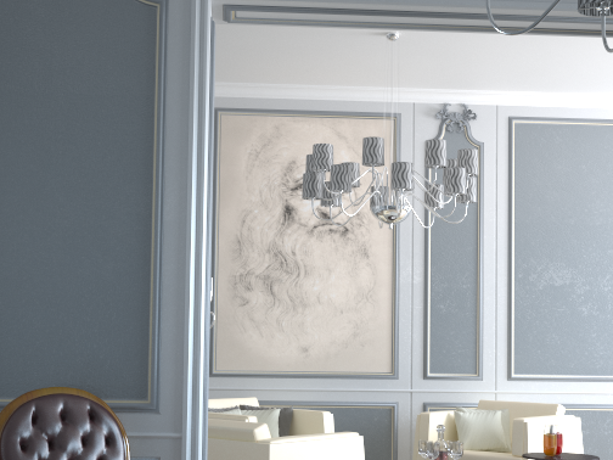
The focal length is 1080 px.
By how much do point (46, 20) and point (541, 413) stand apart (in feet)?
14.0

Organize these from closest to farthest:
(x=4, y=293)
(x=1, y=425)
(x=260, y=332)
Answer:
(x=1, y=425)
(x=4, y=293)
(x=260, y=332)

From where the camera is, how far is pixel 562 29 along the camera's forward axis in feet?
13.6

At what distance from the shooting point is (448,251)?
7477 mm

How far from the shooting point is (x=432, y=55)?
6.64m

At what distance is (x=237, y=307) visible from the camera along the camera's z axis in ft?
24.1

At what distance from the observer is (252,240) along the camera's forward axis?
291 inches

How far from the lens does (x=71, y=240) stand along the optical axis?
370 centimetres

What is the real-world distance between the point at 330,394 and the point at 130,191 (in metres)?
3.88

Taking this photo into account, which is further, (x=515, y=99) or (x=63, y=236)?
(x=515, y=99)

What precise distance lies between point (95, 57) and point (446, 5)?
4.12 feet

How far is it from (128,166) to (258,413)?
329 centimetres

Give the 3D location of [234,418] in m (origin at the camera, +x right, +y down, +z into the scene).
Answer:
(-0.42, 1.09, 6.21)

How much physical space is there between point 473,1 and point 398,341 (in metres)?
3.84

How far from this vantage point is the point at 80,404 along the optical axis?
3.45 meters

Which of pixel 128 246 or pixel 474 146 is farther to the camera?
pixel 474 146

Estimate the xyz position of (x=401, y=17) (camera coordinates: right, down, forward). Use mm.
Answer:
(353, -782, 4018)

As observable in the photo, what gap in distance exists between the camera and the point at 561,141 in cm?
761

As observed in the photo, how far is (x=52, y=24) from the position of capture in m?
3.77

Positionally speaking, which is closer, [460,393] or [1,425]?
[1,425]

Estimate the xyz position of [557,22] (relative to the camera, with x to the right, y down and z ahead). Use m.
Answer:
(0.92, -0.76, 4.00)

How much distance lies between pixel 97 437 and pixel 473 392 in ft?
14.3

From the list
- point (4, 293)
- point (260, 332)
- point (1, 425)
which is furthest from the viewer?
point (260, 332)
